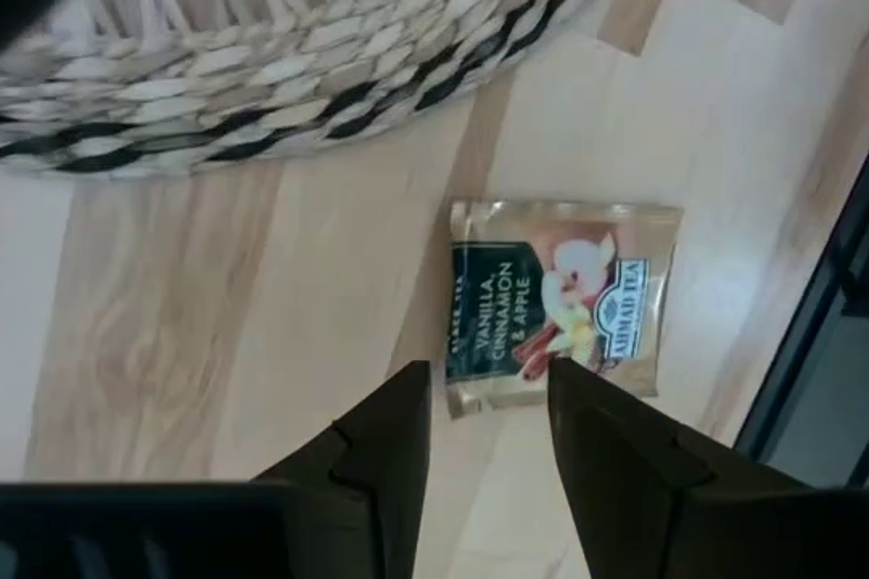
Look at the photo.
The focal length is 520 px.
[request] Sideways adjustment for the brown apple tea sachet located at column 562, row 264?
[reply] Right 26 mm
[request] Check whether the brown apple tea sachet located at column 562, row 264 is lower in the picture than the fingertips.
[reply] No
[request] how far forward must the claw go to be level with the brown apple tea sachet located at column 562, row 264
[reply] 59 mm
